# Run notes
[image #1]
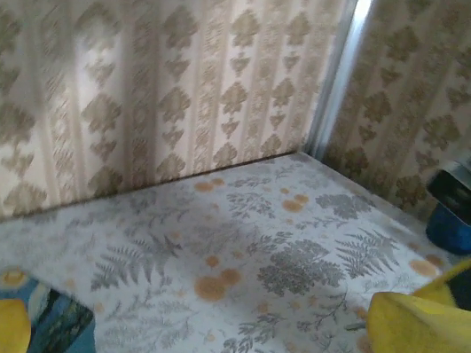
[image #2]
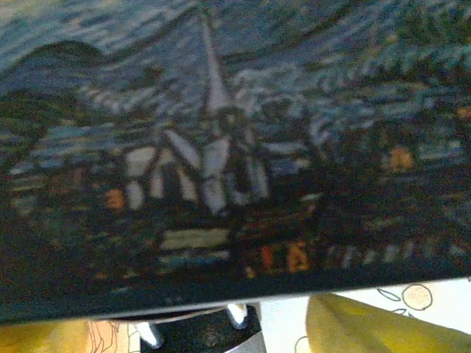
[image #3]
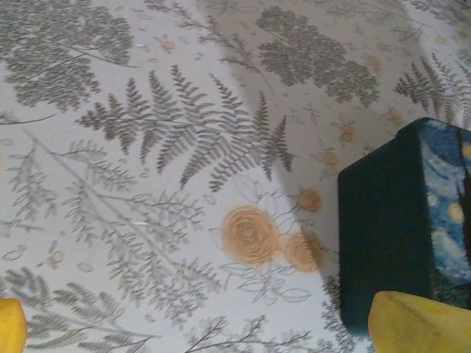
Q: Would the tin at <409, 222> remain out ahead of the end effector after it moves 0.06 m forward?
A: yep
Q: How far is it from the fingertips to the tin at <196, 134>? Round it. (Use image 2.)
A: 0.06 m
